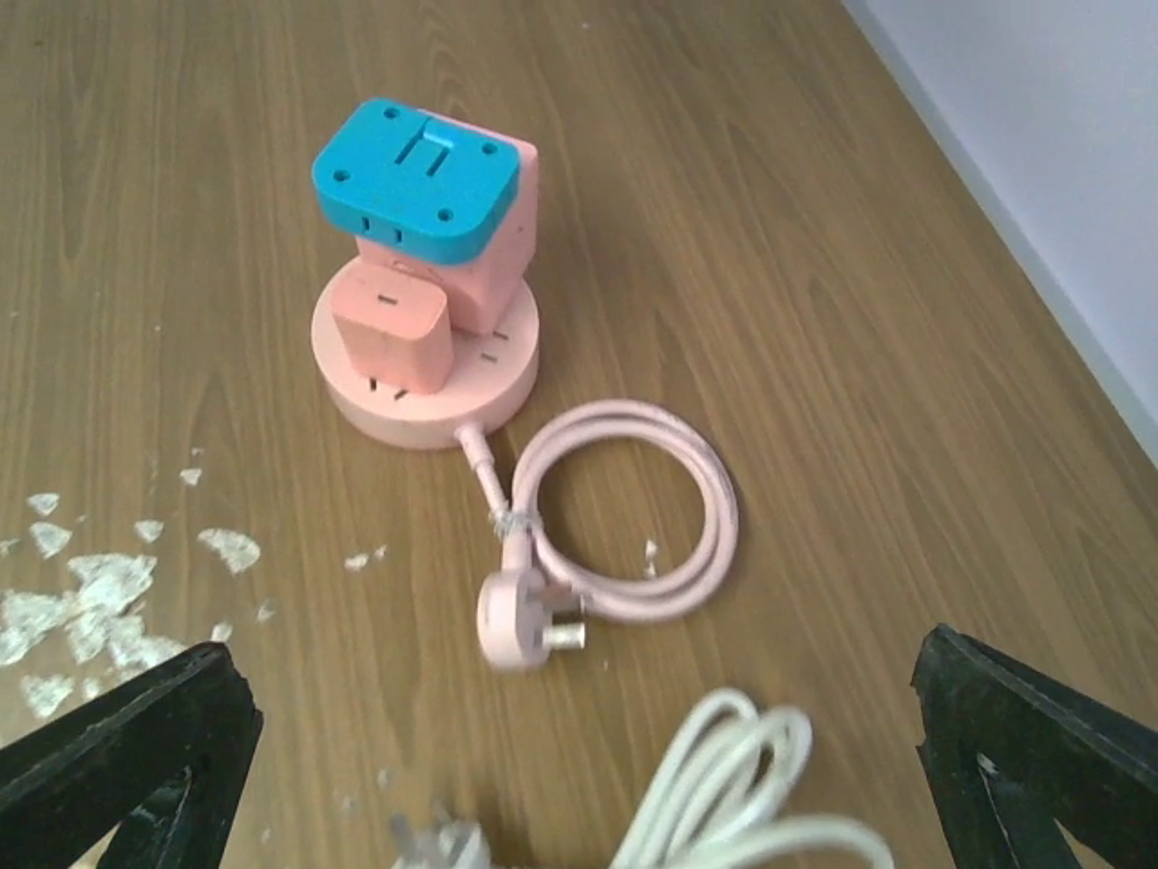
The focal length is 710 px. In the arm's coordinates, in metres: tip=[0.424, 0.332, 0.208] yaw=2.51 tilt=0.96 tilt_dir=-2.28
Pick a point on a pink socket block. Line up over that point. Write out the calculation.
Pink socket block: at (391, 315)
Spot straight below the gripper: (533, 768)
Offset right in the picture: about -0.059 m
Offset up in the picture: about 0.152 m
Picture right, in the arm's axes = (cos(yaw), sin(yaw)) = (cos(2.51), sin(2.51)) = (-0.807, 0.590)
Picture up, in the arm's axes = (-sin(yaw), cos(yaw)) = (-0.590, -0.807)
Move = offset right * picture right + offset up * picture up = -0.059 * (-0.807, 0.590) + 0.152 * (-0.590, -0.807) = (-0.042, -0.157) m
Goal = tip + move = (0.424, 0.332) + (-0.042, -0.157) = (0.382, 0.175) m
Length of the move = sqrt((-0.042)^2 + (-0.157)^2) = 0.163 m
Lined up already (within 0.02 m)? 0.163 >= 0.02, so no
